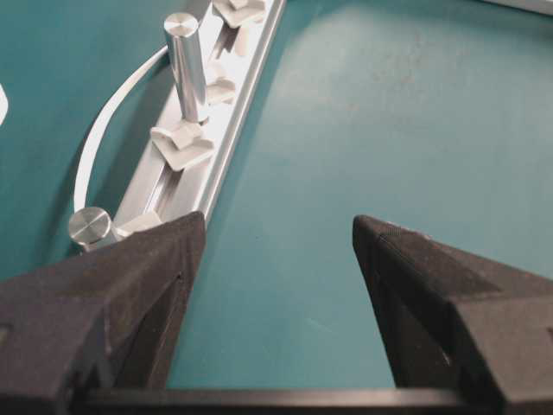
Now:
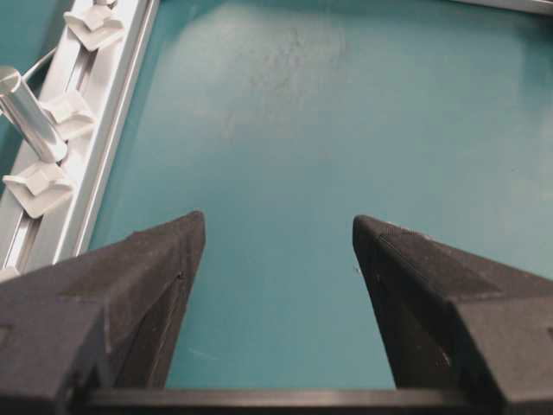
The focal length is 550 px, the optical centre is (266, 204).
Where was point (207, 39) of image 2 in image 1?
[331, 35]
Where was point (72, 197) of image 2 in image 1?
[211, 156]
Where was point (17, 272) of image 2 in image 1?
[158, 218]
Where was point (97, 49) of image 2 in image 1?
[238, 27]
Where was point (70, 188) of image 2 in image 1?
[212, 146]
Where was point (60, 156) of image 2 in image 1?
[203, 117]
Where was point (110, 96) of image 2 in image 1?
[248, 70]
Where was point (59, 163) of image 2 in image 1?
[201, 124]
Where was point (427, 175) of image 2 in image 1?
[547, 176]
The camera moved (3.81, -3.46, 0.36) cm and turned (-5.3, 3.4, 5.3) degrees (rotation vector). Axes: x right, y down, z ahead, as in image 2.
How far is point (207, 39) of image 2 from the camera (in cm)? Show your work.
Match in image 1: (331, 35)
Lens distortion: small
With the camera's turn undone = (331, 35) rotated by (5.3, -3.4, -5.3) degrees = (281, -26)
Disparity in x = 281 − 207 = 74 px
Pixels from centre = 281 − 266 = 15 px
Depth = (focal length × move right − pixels from centre × move ahead) ÷ disparity = (550 × 3.81 − 15 × 0.36) ÷ 74 = (2095.5 − 5.4) ÷ 74 = 2090.1 ÷ 74 = 28.2 cm
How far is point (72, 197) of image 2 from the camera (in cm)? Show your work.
Match in image 1: (211, 156)
Lens distortion: small
With the camera's turn undone = (211, 156) rotated by (5.3, -3.4, -5.3) degrees = (170, 111)
Disparity in x = 170 − 72 = 98 px
Pixels from centre = 170 − 266 = -96 px
Depth = (focal length × move right − pixels from centre × move ahead) ÷ disparity = (550 × 3.81 − (-96) × 0.36) ÷ 98 = (2095.5 − (-34.56)) ÷ 98 = 2130.06 ÷ 98 = 21.7 cm
